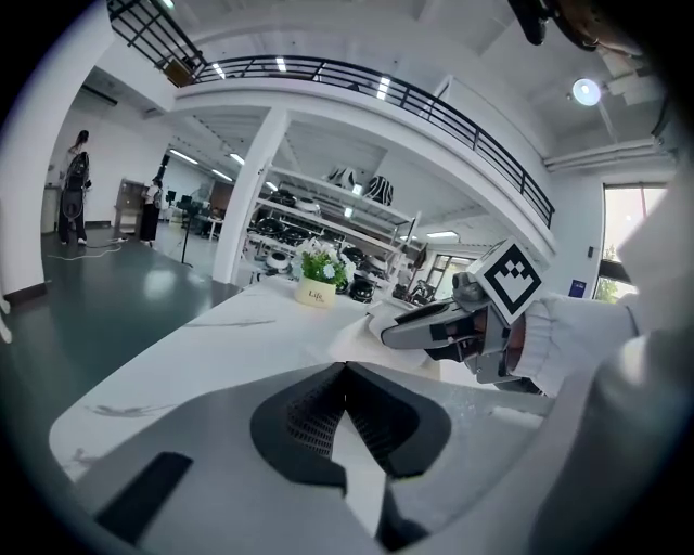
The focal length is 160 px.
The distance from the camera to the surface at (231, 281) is 196.6 centimeters.
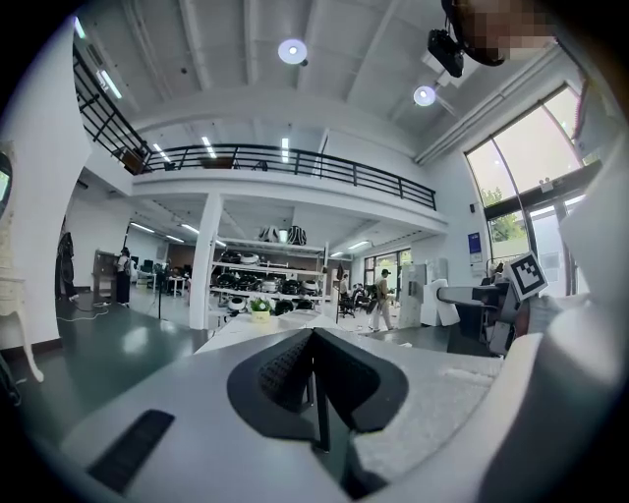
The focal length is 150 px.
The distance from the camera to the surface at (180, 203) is 299.7 centimeters.
